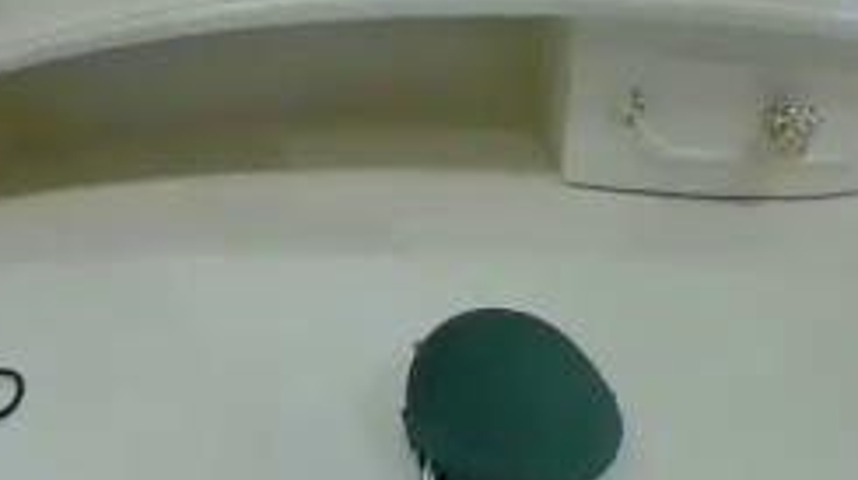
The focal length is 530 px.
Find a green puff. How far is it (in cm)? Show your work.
Pixel: (516, 397)
Endpoints: (404, 404), (618, 404)
Span in pixels = 618 - 404 = 214 px
True span ~ 5.3 cm
Distance from the camera = focal length * true span / span in pixels = 530 * 5.3 / 214 = 13.1 cm
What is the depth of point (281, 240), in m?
0.216
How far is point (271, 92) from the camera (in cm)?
32.0
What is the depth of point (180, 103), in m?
0.324
